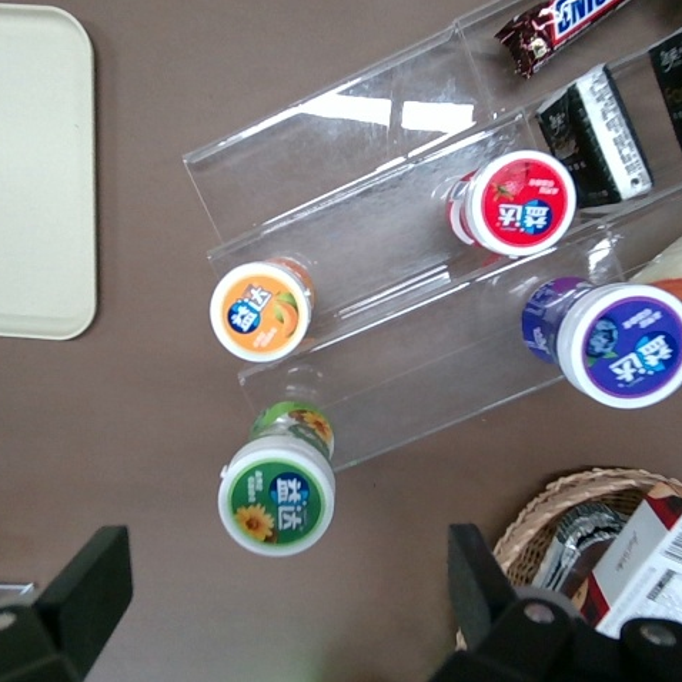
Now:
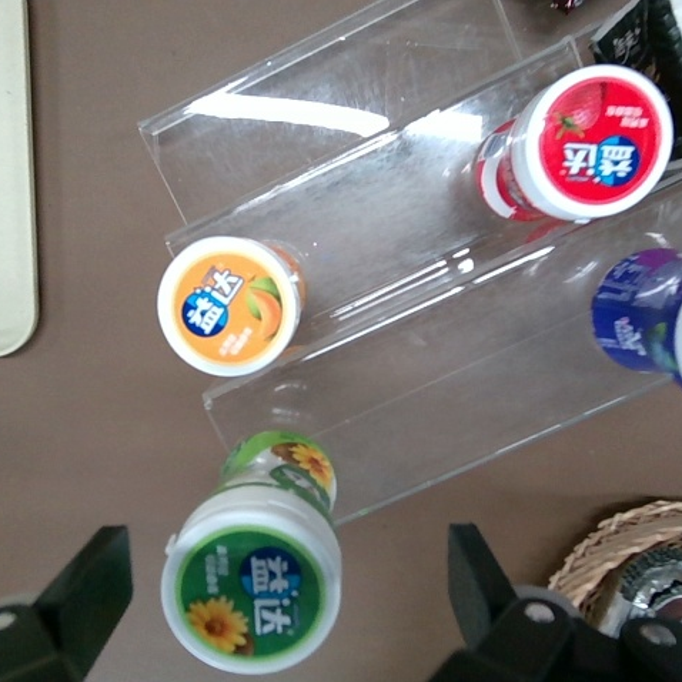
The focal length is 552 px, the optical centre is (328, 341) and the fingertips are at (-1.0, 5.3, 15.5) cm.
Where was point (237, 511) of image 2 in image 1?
[268, 449]
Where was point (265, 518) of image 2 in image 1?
[286, 454]
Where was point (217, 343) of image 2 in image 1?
[252, 338]
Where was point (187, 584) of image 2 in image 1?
[235, 495]
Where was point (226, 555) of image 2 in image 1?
[261, 477]
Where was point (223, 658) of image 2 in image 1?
[257, 544]
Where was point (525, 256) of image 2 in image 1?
[475, 280]
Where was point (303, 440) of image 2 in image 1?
[310, 408]
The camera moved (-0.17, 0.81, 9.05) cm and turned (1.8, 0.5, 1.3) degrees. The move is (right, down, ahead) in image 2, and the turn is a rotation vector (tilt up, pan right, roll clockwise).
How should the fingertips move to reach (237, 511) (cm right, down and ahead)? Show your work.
Match in image 1: (268, 449)
Lens distortion: small
With the camera's turn undone = (268, 449) rotated by (-1.8, -0.5, -1.3) degrees = (265, 469)
Disparity in y = 469 − 511 = -42 px
Pixels from centre = 469 − 341 = 128 px
Depth = (focal length × move down − pixels from centre × move ahead) ÷ disparity = (552 × 0.81 − 128 × 9.05) ÷ (-42) = (447.12 − 1158.4) ÷ (-42) = -711.28 ÷ (-42) = 16.9 cm
Right of the camera = (x − centre x) × depth ÷ focal length = (237 − 328) × 16.9 ÷ 552 = -2.8 cm
Down from the camera = (y − centre y) × depth ÷ focal length = (511 − 341) × 16.9 ÷ 552 = 5.2 cm
Offset = (right, down, depth) − fingertips = (-2.8, 5.2, 16.9) − (-1.0, 5.3, 15.5) = (-1.8, -0.1, 1.4) cm
Would closing now pinch that exact spot? maybe
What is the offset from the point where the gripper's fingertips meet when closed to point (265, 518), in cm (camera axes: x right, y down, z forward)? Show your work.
Match in image 1: (286, 454)
Lens distortion: small
With the camera's turn undone = (286, 454) rotated by (-1.8, -0.5, -1.3) degrees = (284, 473)
Disparity in y = 473 − 518 = -45 px
Pixels from centre = 473 − 341 = 132 px
Depth = (focal length × move down − pixels from centre × move ahead) ÷ disparity = (552 × 0.81 − 132 × 9.05) ÷ (-45) = (447.12 − 1194.6) ÷ (-45) = -747.48 ÷ (-45) = 16.6 cm
Right of the camera = (x − centre x) × depth ÷ focal length = (265 − 328) × 16.6 ÷ 552 = -1.9 cm
Down from the camera = (y − centre y) × depth ÷ focal length = (518 − 341) × 16.6 ÷ 552 = 5.3 cm
Offset = (right, down, depth) − fingertips = (-1.9, 5.3, 16.6) − (-1.0, 5.3, 15.5) = (-0.9, 0.0, 1.1) cm
Would closing now pinch that exact spot? maybe
